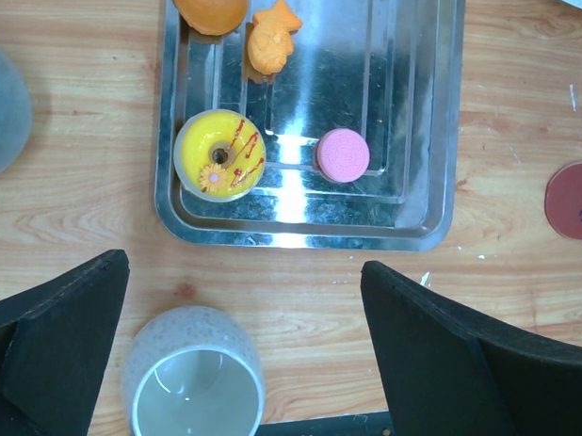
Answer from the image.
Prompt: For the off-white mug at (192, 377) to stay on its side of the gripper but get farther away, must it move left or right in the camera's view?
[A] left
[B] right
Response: [A] left

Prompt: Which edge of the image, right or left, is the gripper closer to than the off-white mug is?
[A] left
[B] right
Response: [B] right

